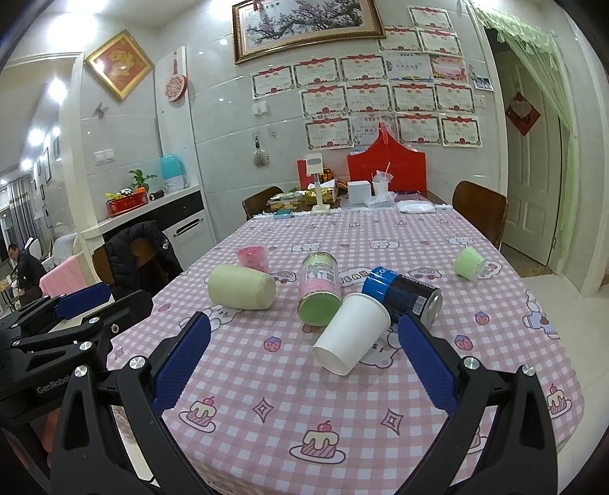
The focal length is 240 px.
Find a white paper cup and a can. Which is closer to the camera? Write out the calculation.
White paper cup: pixel (362, 318), depth ≈ 26.4 cm
Can: pixel (320, 298), depth ≈ 32.1 cm
Depths: 26.4 < 32.1
Closer to the camera: white paper cup
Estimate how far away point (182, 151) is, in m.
1.501
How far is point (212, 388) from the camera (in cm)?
25.1
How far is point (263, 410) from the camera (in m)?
0.220
